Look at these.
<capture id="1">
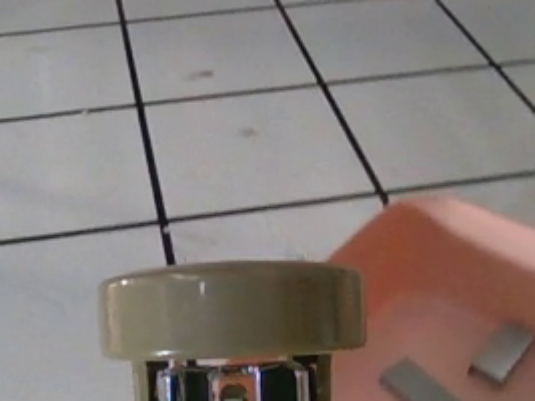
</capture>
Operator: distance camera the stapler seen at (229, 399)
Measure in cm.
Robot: 7.7
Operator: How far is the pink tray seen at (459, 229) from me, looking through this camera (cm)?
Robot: 29.2
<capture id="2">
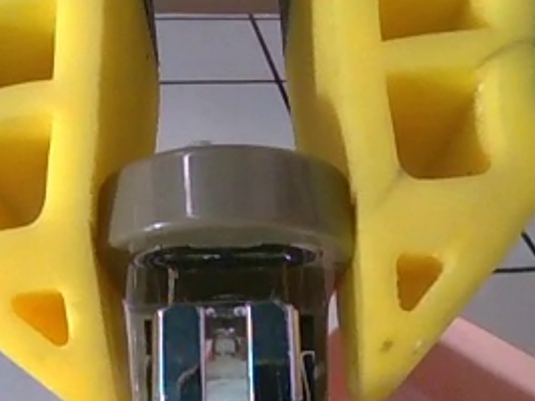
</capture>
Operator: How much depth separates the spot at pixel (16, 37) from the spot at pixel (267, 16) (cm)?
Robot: 55.4
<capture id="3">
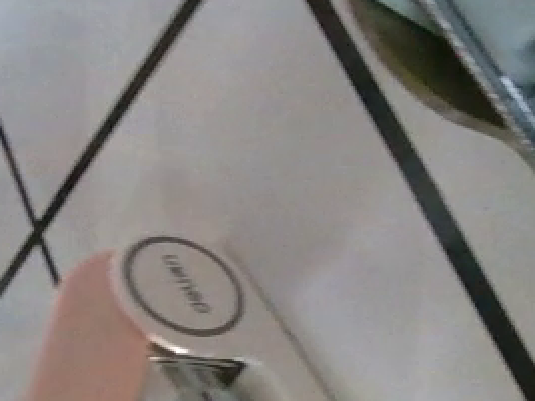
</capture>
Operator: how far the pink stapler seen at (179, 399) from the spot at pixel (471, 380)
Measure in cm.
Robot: 4.3
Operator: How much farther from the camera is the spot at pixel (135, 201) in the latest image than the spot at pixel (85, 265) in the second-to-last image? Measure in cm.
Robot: 8.4
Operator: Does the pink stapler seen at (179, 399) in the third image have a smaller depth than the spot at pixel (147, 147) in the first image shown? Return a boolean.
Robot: True
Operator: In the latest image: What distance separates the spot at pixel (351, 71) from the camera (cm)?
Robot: 11.8
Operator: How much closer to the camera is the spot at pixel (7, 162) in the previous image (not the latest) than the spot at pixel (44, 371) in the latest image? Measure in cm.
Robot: 3.1
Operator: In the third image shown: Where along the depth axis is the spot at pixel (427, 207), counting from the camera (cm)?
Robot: 11.0
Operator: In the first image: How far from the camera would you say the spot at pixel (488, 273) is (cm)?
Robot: 29.4
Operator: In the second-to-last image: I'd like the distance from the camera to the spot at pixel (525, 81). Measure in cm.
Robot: 7.9
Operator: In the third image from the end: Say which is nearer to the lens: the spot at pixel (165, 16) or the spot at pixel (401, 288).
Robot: spot at pixel (401, 288)
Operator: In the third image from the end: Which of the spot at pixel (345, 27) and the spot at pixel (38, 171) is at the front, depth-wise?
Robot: spot at pixel (38, 171)
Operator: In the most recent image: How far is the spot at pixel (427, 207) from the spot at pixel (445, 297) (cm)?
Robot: 1.2
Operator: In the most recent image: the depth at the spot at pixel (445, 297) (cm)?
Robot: 10.8
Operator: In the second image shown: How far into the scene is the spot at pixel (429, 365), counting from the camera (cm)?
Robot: 32.5
